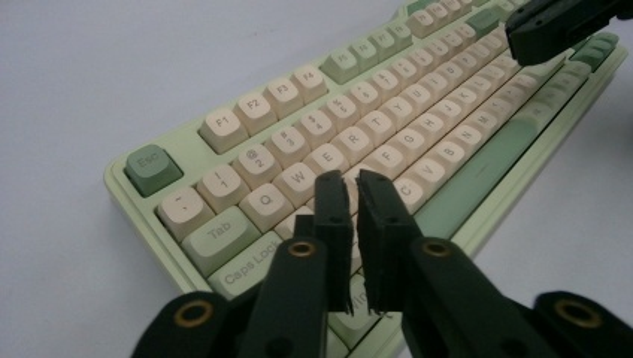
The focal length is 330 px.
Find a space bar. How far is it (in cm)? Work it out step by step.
Location: (454, 203)
Endpoints: (464, 165), (491, 191)
Size in the image = sqrt((491 - 464)**2 + (191 - 165)**2) = 37 px
True size ~ 1.8 cm
Depth = focal length * true size / size in the image = 330 * 1.8 / 37 = 16.1 cm
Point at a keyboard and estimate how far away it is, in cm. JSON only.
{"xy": [415, 106], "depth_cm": 19.0}
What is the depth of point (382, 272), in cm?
7.4
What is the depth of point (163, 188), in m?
0.14
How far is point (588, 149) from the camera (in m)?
0.22
